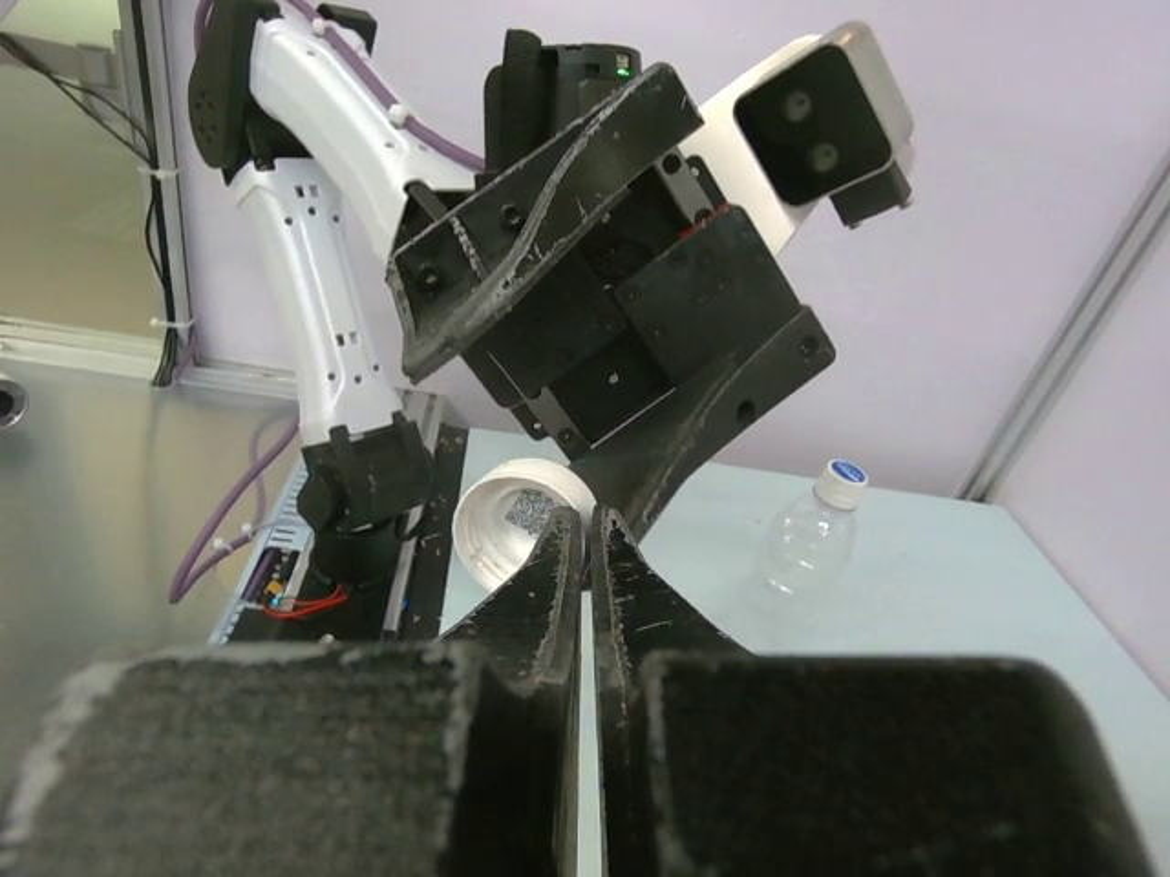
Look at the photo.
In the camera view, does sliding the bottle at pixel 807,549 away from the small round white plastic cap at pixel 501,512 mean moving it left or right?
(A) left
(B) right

(B)

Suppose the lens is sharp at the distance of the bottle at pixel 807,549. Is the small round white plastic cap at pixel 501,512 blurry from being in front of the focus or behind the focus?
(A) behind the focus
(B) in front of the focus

(B)

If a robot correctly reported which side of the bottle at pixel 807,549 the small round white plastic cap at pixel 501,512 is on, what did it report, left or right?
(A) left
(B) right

(A)

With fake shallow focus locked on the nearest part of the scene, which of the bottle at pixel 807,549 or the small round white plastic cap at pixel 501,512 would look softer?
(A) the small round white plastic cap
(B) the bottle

(B)

